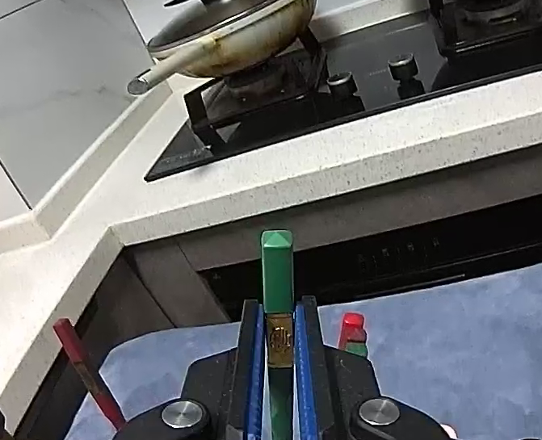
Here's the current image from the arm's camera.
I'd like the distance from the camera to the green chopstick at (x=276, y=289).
The camera is separated from the green chopstick at (x=276, y=289) by 12.0 centimeters.
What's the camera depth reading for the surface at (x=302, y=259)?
The surface at (x=302, y=259) sits 68.7 centimeters from the camera.
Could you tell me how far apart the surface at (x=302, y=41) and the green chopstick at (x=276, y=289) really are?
The Euclidean distance from the surface at (x=302, y=41) to the green chopstick at (x=276, y=289) measures 85.2 centimeters.
